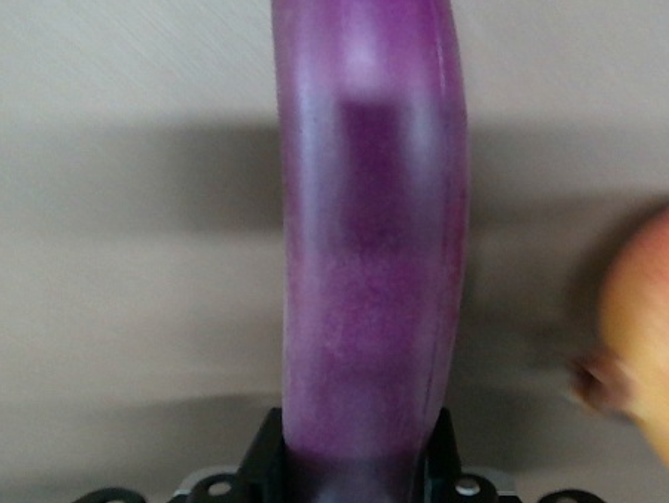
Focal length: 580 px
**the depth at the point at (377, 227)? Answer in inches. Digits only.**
4.1

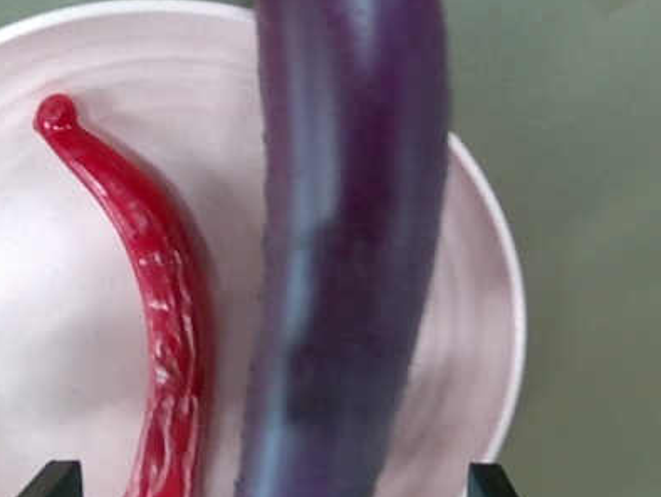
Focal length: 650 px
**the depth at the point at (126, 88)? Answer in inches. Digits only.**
6.8

